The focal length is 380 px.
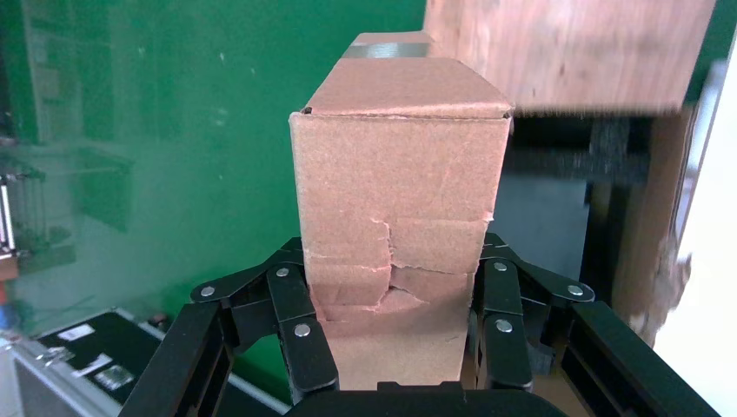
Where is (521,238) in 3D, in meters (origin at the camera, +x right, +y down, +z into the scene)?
(0.257, 0.043, 0.636)

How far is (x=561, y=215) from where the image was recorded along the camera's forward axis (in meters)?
0.599

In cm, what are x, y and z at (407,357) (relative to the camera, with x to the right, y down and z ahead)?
(1.4, 5.3, 13.9)

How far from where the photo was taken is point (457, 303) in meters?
0.126

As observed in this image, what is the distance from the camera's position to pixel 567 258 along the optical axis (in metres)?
0.611

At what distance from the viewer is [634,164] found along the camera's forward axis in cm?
47.4

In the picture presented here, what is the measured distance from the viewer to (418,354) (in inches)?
5.41

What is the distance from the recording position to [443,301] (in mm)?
126

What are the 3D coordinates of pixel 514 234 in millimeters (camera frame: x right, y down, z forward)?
(246, 37, 640)

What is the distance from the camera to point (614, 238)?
0.582m

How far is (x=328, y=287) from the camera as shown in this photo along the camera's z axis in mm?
125

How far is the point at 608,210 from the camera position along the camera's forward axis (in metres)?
0.578
